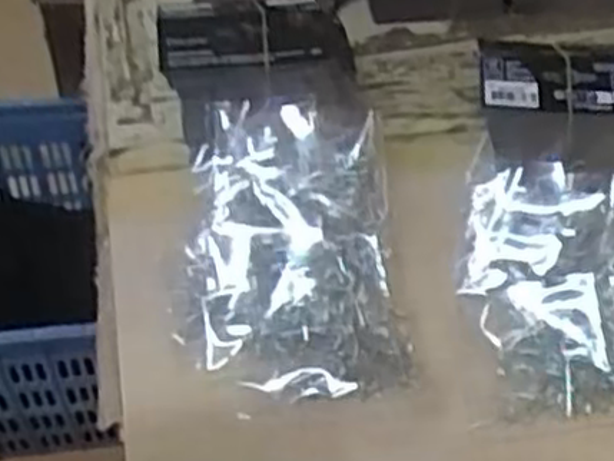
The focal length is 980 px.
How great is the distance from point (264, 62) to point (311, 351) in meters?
0.176

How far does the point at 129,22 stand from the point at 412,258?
298 millimetres

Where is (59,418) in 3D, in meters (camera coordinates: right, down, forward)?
(-0.286, 0.217, 1.170)

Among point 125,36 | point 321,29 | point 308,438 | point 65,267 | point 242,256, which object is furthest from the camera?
point 65,267

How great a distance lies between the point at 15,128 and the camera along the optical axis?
130.1 cm

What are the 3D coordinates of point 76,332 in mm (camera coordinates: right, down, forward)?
(-236, 105, 1036)

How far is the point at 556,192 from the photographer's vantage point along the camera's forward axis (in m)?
0.525

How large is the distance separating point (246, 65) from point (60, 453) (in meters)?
0.798

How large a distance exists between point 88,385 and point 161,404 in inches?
26.63

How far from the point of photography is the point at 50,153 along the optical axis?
4.431 ft

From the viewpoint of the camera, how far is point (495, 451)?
1.493ft

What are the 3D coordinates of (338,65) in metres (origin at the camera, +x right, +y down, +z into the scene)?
(0.018, -0.096, 0.567)

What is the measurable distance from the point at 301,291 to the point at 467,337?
86 mm

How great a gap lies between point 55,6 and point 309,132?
2.491 ft

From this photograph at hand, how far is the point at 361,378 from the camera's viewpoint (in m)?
0.475

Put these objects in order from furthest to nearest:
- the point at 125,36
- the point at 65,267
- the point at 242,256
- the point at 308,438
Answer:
the point at 65,267, the point at 125,36, the point at 242,256, the point at 308,438

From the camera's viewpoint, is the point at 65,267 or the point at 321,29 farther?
the point at 65,267

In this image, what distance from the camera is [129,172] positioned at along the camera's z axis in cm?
59.3

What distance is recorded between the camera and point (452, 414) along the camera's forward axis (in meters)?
0.470

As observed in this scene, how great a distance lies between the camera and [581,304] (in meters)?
0.492

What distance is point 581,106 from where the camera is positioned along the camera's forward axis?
20.80 inches

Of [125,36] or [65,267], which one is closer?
[125,36]
